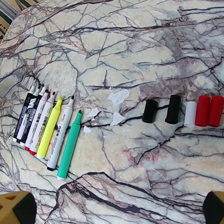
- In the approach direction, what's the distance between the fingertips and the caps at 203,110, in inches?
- 5.7 in
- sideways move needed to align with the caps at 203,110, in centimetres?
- Right: 10.0 cm
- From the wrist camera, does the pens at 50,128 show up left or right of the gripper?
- Left
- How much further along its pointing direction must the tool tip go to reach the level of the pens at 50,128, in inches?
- 8.7 in
